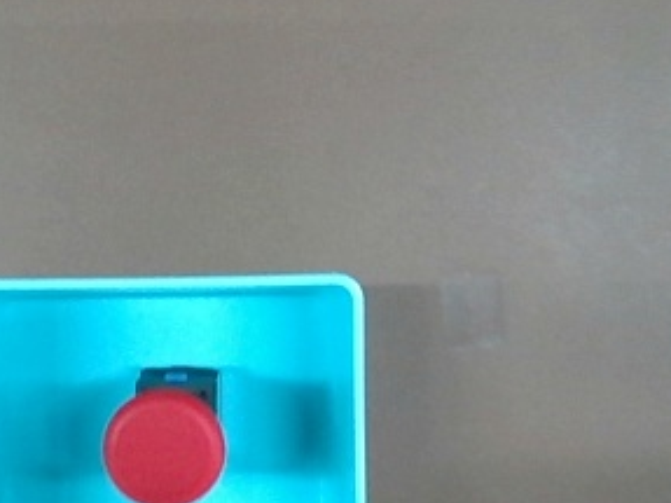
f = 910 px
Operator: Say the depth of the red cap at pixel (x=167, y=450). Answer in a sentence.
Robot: That's 10.9 inches.
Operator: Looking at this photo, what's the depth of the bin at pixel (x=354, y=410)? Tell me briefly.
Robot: Around 11.6 inches.
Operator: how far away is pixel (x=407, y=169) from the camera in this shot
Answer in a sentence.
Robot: The depth is 14.4 inches.
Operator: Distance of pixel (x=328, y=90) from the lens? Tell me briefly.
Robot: Roughly 14.3 inches from the viewpoint.
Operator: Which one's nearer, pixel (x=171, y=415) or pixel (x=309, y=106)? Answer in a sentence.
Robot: Pixel (x=171, y=415) is the nearer one.
